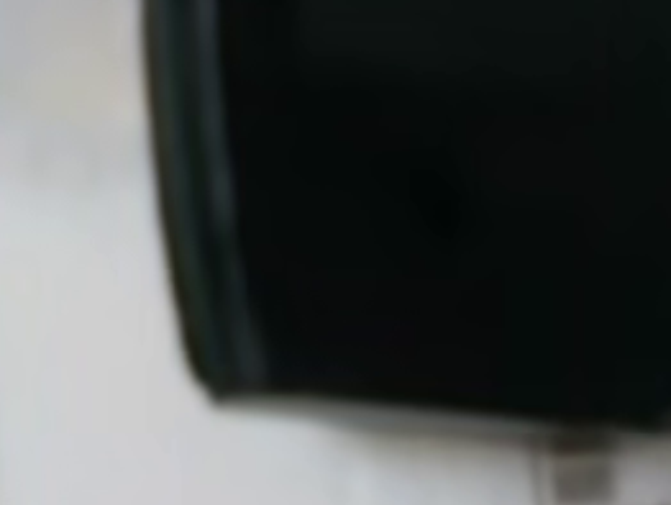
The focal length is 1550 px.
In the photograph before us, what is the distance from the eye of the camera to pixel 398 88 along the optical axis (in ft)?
0.205

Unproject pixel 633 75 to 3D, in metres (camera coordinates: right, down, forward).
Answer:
(0.012, -0.007, 0.065)

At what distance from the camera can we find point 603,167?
2.53 inches

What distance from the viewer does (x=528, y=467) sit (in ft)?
0.219

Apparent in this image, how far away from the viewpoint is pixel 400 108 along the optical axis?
2.46 inches

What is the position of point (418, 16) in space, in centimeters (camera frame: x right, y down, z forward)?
(0.3, -0.9, 6.3)

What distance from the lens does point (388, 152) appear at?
0.062m

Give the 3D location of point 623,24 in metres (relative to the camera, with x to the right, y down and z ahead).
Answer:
(0.012, -0.009, 0.065)

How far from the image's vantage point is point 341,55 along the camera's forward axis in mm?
62

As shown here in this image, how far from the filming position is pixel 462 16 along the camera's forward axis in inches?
2.50

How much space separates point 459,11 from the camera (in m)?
0.063

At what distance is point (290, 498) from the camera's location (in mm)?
68
